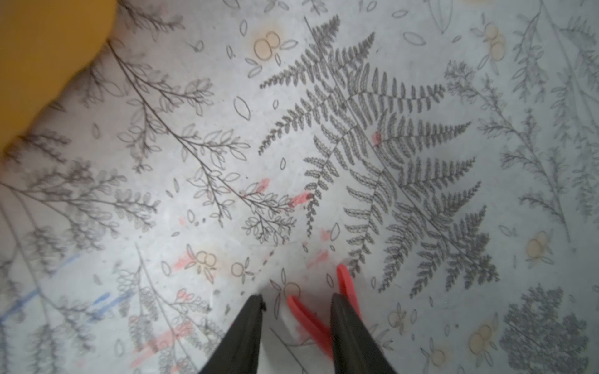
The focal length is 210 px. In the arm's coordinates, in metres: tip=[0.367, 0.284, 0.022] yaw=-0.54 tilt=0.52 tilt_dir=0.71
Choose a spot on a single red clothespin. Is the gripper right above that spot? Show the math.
Single red clothespin: at (307, 320)
Where the gripper would land: (296, 302)
Gap right in the picture ≈ 0.005 m
Gap up in the picture ≈ -0.009 m
Picture right, in the arm's axes = (cos(yaw), sin(yaw)) = (cos(-0.54), sin(-0.54)) = (0.858, -0.514)
Picture up, in the arm's axes = (-sin(yaw), cos(yaw)) = (0.514, 0.858)
Move = gap right · picture right + gap up · picture up = 0.005 · (0.858, -0.514) + (-0.009) · (0.514, 0.858) = (0.000, -0.010) m
New position = tip + move = (0.367, 0.284) + (0.000, -0.010) = (0.367, 0.274) m
Length of the move = √(0.000² + (-0.010)²) = 0.010 m
Lined up (within 0.02 m)? 0.010 < 0.02, so yes
